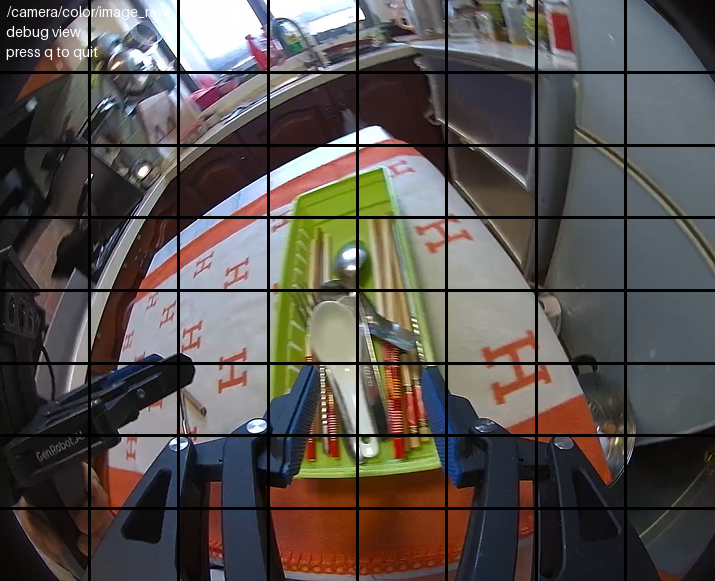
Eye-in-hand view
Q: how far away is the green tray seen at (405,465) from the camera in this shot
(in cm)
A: 13.7cm.
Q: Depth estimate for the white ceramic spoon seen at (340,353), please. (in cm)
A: 21.4cm.
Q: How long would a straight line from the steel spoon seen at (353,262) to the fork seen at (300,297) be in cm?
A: 6.2cm.
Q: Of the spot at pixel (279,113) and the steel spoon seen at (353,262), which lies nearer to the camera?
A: The steel spoon seen at (353,262).
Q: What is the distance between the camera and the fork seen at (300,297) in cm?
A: 25.7cm.
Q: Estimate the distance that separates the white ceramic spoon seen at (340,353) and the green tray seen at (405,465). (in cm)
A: 10.3cm.
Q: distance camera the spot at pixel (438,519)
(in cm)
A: 14.1cm.
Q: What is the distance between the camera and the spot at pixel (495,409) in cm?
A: 16.8cm.
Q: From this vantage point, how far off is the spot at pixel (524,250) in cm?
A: 75.5cm.
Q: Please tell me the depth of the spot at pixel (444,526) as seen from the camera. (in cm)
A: 13.7cm.
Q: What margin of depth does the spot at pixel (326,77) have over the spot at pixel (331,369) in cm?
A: 48.8cm.
